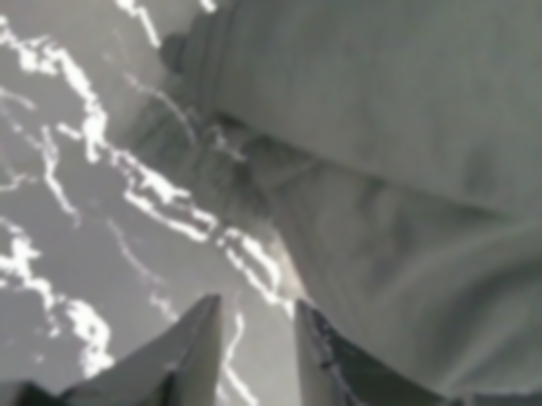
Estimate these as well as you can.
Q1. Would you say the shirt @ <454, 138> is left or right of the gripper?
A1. right

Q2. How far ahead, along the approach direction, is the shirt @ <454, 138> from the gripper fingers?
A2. 8.1 cm

